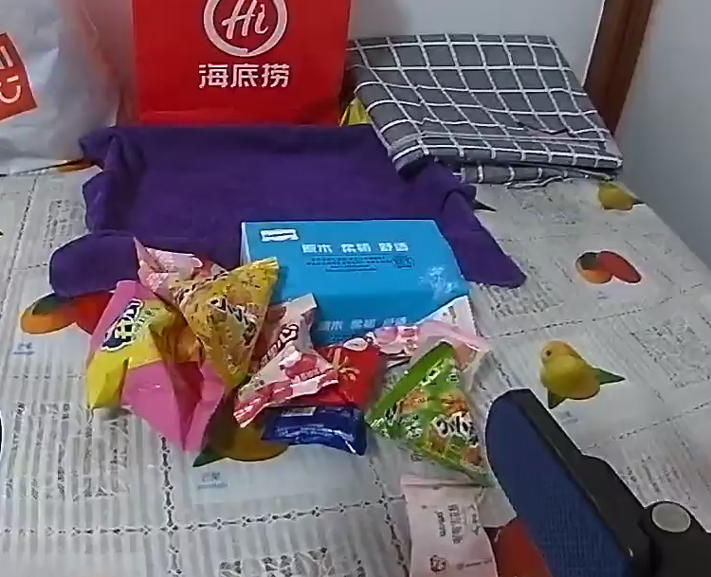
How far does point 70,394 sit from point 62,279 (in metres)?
0.105

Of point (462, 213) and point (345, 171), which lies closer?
point (462, 213)

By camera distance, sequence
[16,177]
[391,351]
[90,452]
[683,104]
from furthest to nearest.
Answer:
[683,104]
[16,177]
[391,351]
[90,452]

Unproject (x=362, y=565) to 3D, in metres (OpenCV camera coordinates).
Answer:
(0.010, 0.154, 0.300)

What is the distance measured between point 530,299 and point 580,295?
2.24 inches

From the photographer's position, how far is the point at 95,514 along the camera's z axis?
0.942 ft

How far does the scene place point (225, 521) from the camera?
30.4 centimetres

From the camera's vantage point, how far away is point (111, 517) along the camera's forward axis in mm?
289

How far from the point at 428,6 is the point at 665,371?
1.757ft

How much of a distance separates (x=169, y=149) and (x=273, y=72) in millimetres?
139

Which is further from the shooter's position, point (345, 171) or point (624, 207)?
point (624, 207)

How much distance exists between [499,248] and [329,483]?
0.271 m

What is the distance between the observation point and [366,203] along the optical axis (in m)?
0.573

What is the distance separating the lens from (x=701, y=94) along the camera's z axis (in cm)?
69.3

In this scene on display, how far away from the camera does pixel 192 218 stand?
0.514m

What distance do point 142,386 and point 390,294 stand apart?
0.572 feet

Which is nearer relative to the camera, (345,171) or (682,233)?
(345,171)

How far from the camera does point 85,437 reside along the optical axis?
0.326 m

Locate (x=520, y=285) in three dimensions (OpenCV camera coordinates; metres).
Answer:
(0.151, 0.000, 0.518)

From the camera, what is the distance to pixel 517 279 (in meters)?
0.512

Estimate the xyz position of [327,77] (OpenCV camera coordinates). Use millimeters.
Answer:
(-26, -229, 608)

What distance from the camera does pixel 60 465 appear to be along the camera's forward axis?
0.303 metres

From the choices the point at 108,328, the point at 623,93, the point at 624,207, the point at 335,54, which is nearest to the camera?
the point at 108,328
